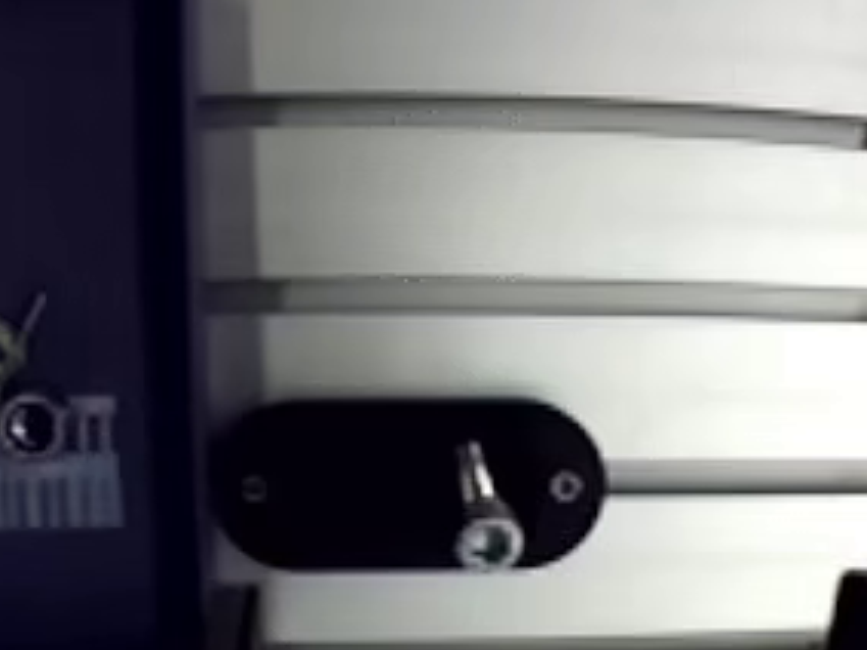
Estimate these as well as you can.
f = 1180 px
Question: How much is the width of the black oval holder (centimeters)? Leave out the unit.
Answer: 4.6

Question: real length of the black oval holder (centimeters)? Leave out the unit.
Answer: 10.6

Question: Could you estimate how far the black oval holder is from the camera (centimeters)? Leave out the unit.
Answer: 30.6

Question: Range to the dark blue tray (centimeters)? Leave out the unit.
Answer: 30.3

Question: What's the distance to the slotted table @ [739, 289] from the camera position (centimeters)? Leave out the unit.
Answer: 31.7

